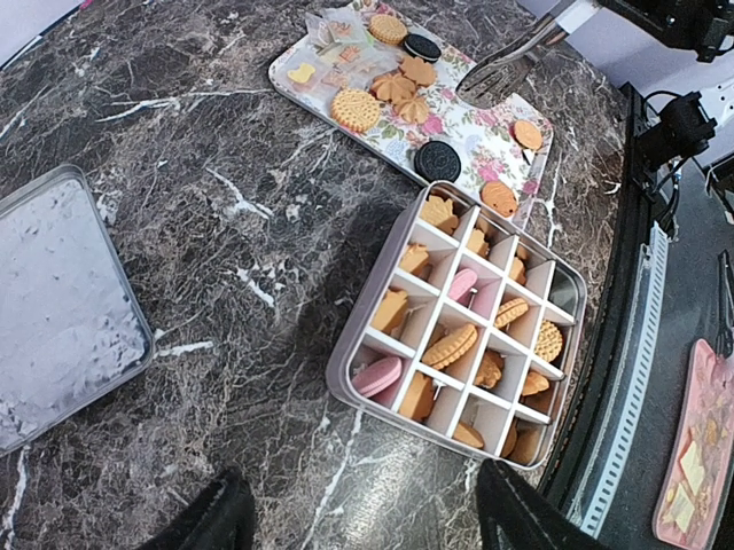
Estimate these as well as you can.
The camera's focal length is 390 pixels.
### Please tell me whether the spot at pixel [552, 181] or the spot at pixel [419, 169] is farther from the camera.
the spot at pixel [552, 181]

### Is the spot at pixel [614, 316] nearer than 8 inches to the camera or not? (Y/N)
N

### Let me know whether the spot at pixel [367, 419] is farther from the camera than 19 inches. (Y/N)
N

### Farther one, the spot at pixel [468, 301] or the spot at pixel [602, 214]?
the spot at pixel [602, 214]

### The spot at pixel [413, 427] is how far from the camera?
10.0 inches

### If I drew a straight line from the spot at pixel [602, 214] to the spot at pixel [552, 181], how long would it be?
3.7 inches

